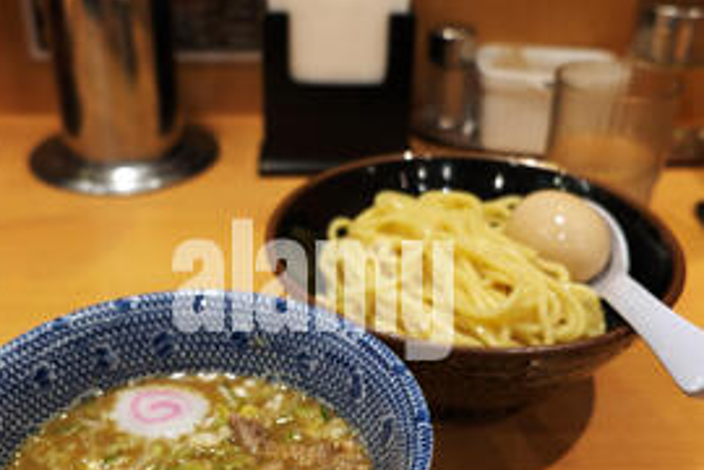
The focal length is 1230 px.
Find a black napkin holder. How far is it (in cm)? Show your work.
Position in the image: (332, 105)
Edges: (264, 129), (410, 82)
Size in pixels = √((410 - 264)² + (129 - 82)²) = 153 px
True size ≈ 9.0 cm
Distance from the camera = focal length × true size / size in pixels = 1230 × 9.0 / 153 = 72.4 cm
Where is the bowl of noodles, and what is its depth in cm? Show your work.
Position in the image: (460, 272)
Edges: (272, 220), (668, 304)
Size in pixels = √((668 - 272)² + (304 - 220)²) = 405 px
True size ≈ 18.4 cm
Distance from the camera = focal length × true size / size in pixels = 1230 × 18.4 / 405 = 55.9 cm
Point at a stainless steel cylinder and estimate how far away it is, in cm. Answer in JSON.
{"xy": [116, 92], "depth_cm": 71.9}
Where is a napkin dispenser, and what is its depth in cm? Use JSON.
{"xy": [335, 50], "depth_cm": 70.6}
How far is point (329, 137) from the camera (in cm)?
73.1
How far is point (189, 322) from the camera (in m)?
0.492
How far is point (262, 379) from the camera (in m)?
0.497
